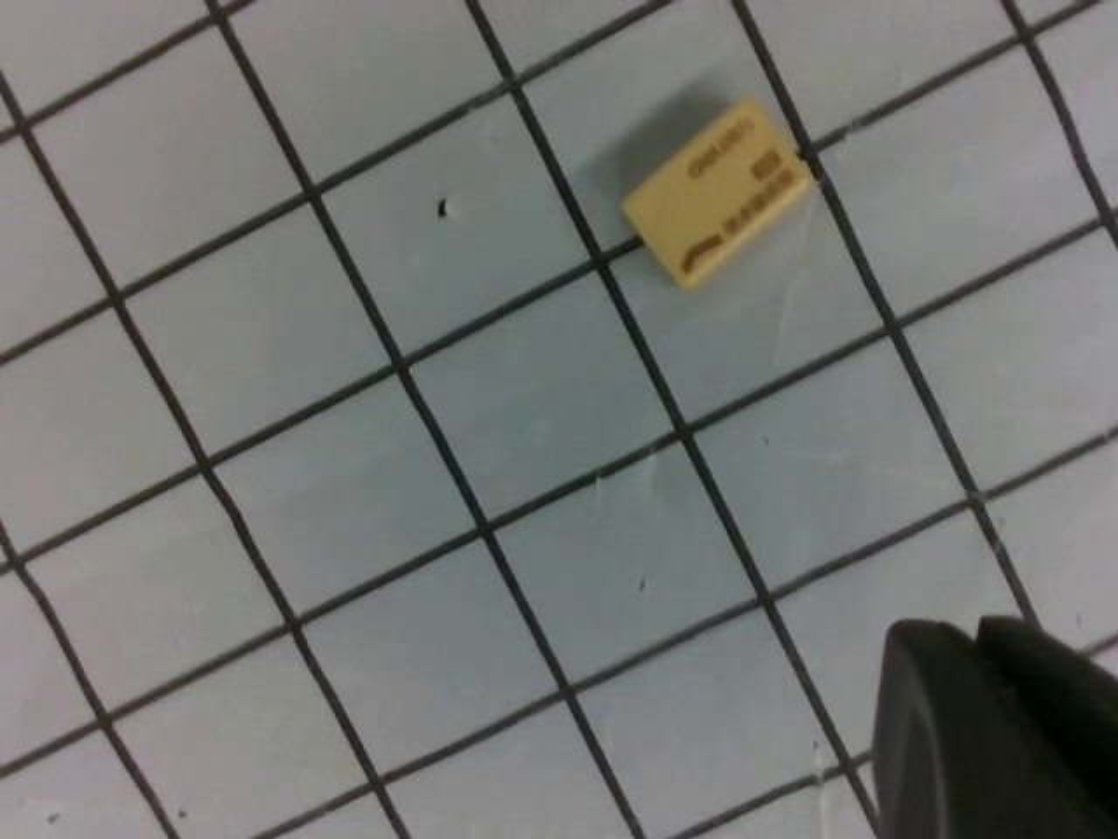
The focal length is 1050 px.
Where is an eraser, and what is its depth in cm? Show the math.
Position in the image: (736, 179)
Endpoints: (650, 248), (784, 138)
Size in pixels = sqrt((784 - 650)**2 + (248 - 138)**2) = 173 px
Physical size ~ 3.4 cm
Distance = focal length * physical size / size in pixels = 1050 * 3.4 / 173 = 20.6 cm
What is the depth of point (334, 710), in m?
0.236
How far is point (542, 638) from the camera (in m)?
0.232
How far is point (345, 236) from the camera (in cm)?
22.6
